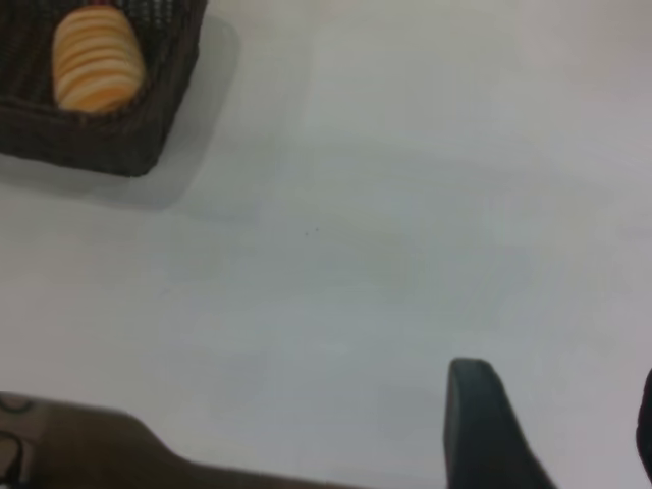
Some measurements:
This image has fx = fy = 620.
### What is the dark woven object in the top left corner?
A basket

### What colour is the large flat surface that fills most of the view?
White

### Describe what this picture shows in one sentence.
A mostly empty white surface has a dark woven basket holding a ridged, bread-like item in the top left corner, with dark gripper fingers at the bottom right and a brownish area at the bottom left.

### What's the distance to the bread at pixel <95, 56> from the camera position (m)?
approx. 0.442 m

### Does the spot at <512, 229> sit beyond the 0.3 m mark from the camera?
yes

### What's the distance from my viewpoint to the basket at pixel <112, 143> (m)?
approx. 0.410 m

